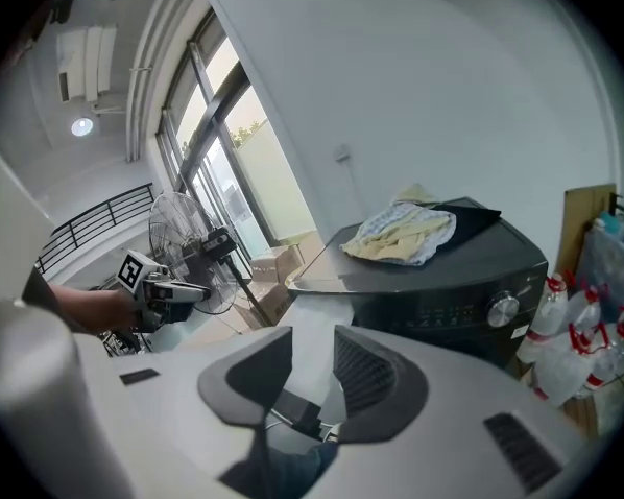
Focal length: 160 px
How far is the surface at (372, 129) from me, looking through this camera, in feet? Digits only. 2.3
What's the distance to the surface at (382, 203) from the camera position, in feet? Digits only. 2.8
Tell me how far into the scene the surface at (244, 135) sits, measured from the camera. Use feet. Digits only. 4.9
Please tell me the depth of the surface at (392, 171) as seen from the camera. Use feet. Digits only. 2.5
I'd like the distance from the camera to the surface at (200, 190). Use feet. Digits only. 8.0
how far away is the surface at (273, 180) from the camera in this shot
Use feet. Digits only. 5.3
